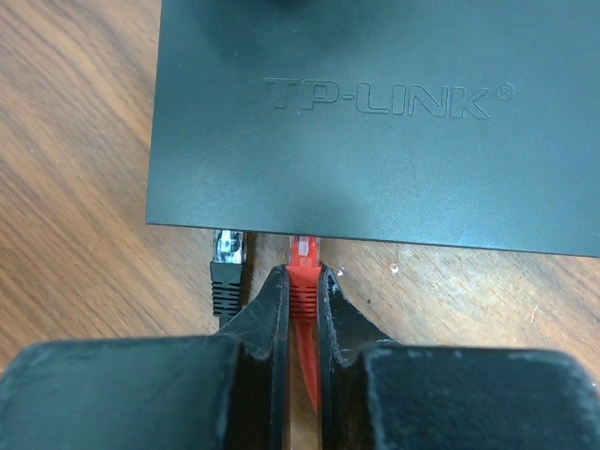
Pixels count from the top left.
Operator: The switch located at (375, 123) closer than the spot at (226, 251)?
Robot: Yes
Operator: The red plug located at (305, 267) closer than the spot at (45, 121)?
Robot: Yes
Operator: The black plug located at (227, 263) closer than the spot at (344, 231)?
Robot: No
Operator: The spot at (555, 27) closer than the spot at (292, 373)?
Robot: Yes
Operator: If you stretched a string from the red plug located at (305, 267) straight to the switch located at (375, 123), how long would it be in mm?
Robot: 56
